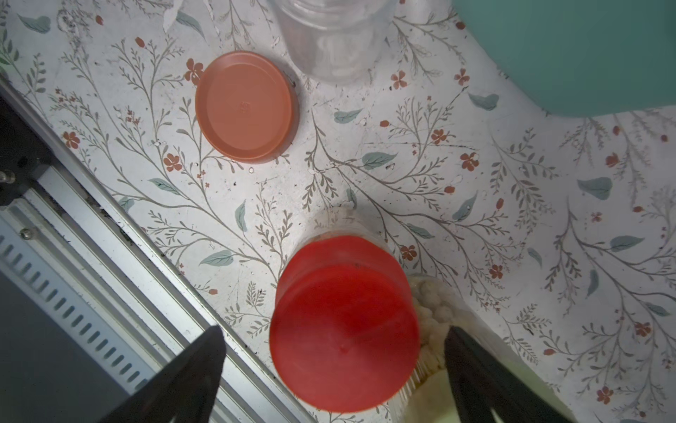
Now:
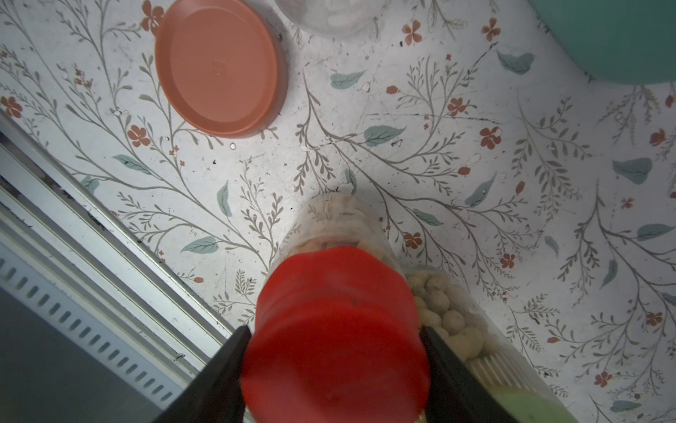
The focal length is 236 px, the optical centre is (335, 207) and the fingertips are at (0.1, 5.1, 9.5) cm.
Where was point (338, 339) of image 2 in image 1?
[346, 293]
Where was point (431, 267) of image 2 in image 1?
[425, 275]
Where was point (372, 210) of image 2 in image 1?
[371, 224]
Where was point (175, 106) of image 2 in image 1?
[207, 137]
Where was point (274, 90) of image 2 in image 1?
[288, 124]
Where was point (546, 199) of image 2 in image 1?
[524, 214]
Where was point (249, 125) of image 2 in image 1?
[266, 152]
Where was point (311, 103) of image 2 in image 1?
[317, 134]
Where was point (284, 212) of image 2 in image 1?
[293, 227]
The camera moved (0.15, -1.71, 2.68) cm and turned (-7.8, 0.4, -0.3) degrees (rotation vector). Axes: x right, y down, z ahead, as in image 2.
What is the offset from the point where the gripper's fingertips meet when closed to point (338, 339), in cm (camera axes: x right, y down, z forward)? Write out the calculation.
Match in image 1: (346, 293)
Lens distortion: small
With the camera's turn undone = (346, 293) rotated by (7.8, -0.4, 0.3) degrees = (344, 258)
Shift in y = 258 - 339 = -81 px
Pixels from centre = 258 - 207 = 51 px
Depth = (focal length * move down - pixels from centre * move ahead) / shift = (236 * (-1.71) - 51 * 2.68) / (-81) = (-403.56 - 136.68) / (-81) = -540.24 / (-81) = 6.7 cm
Right of the camera ~ 0.1 cm
Down from the camera ~ 3.5 cm
Offset = (right, down, depth) - fingertips = (0.1, 3.5, 6.7) - (0.1, 5.1, 9.5) = (0.0, -1.6, -2.8) cm
Would the fingertips close on that exact spot? no
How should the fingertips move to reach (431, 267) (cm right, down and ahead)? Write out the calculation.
Match in image 1: (425, 275)
Lens distortion: small
With the camera's turn undone = (425, 275) rotated by (7.8, -0.4, 0.3) degrees = (420, 242)
Shift in y = 242 - 267 = -25 px
Pixels from centre = 242 - 207 = 35 px
Depth = (focal length * move down - pixels from centre * move ahead) / shift = (236 * (-1.71) - 35 * 2.68) / (-25) = (-403.56 - 93.8) / (-25) = -497.36 / (-25) = 19.9 cm
Right of the camera ~ 8.1 cm
Down from the camera ~ 4.8 cm
Offset = (right, down, depth) - fingertips = (8.1, 4.8, 19.9) - (0.1, 5.1, 9.5) = (8.0, -0.3, 10.4) cm
Would the fingertips close on that exact spot? no
